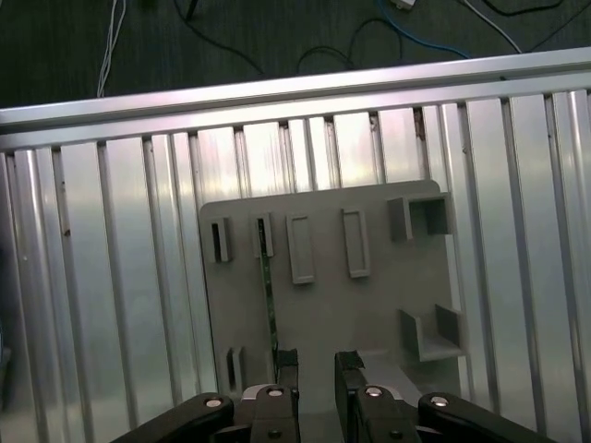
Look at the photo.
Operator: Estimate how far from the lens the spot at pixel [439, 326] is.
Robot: 30.7 cm.
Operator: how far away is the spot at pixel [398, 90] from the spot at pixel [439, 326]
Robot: 20.6 cm.
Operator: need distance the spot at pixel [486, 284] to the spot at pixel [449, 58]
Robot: 108.7 cm.
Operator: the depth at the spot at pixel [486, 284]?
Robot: 32.2 cm.
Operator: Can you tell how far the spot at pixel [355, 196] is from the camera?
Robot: 31.1 cm.
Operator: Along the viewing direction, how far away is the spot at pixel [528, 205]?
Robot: 32.2 cm.
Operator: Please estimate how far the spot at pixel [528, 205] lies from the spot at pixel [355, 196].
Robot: 15.8 cm.
